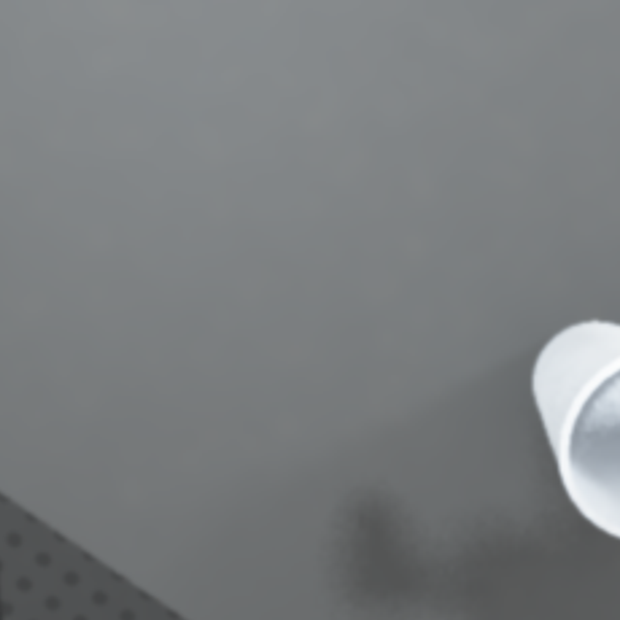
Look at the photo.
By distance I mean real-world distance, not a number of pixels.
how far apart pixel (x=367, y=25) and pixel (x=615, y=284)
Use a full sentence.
As the crow flies, pixel (x=367, y=25) to pixel (x=615, y=284) is 17.9 cm.
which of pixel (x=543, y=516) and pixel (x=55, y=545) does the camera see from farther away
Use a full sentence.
Looking at pixel (x=543, y=516) and pixel (x=55, y=545), the one further back is pixel (x=55, y=545).
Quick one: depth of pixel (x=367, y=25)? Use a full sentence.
From where the picture was taken, pixel (x=367, y=25) is about 48.2 cm away.
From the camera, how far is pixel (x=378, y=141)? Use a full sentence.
Pixel (x=378, y=141) lies at roughly 49.2 cm from the camera.
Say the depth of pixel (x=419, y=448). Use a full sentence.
The camera is separated from pixel (x=419, y=448) by 52.1 cm.
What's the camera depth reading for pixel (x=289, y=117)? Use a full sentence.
Along the camera's viewing axis, pixel (x=289, y=117) is 48.9 cm out.
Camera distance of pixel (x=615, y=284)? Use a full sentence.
The range from the camera to pixel (x=615, y=284) is 50.5 cm.
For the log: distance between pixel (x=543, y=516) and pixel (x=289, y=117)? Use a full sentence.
Going straight from pixel (x=543, y=516) to pixel (x=289, y=117) covers 25.1 cm.
